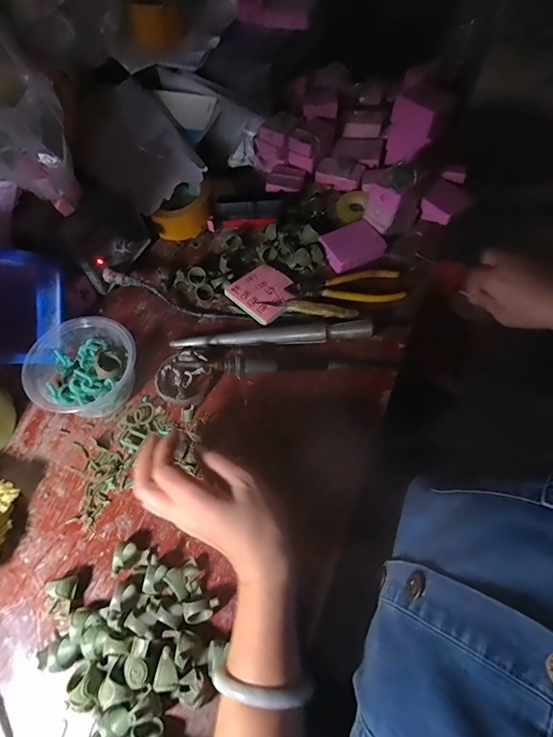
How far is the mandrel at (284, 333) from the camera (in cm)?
45.0
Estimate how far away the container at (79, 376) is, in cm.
41.2
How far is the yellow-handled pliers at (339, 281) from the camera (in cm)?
48.5
